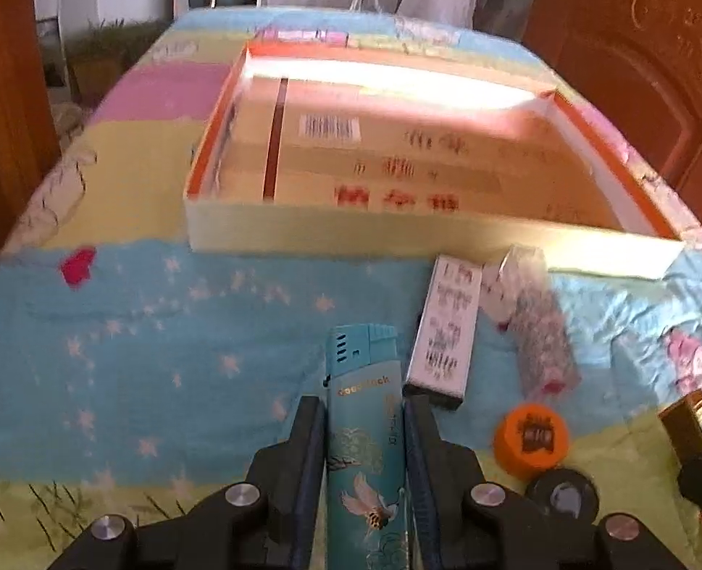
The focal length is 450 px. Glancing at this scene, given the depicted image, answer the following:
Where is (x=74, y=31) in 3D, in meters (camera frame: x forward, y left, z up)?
(1.383, 1.173, 1.072)

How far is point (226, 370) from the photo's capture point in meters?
0.17

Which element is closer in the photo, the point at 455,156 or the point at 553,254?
the point at 553,254

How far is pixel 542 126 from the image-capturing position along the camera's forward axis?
0.37 meters

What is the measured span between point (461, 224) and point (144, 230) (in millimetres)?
162

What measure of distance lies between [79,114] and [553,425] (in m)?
1.34

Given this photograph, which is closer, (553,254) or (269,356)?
(269,356)

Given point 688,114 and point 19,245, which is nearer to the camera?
point 19,245

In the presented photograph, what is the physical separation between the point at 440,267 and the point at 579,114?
256 millimetres

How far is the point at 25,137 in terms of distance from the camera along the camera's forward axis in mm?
212

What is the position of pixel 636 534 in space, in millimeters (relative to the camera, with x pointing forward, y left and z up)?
(59, -52, -45)

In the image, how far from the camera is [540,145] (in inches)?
13.27

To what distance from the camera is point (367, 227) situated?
20.8 centimetres

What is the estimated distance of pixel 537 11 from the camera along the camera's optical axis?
913 millimetres

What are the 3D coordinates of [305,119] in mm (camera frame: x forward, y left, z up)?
(300, 33, 118)

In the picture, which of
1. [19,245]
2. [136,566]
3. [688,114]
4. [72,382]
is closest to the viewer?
[136,566]

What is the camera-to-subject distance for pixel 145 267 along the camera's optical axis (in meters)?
0.20

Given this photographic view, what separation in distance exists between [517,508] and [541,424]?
9.8cm

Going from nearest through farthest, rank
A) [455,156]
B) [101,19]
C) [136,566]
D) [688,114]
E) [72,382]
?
[136,566]
[72,382]
[455,156]
[688,114]
[101,19]

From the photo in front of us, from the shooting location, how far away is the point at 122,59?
4.833 ft

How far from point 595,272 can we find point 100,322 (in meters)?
0.27

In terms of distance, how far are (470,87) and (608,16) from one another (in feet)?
2.07

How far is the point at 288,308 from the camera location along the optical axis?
197mm
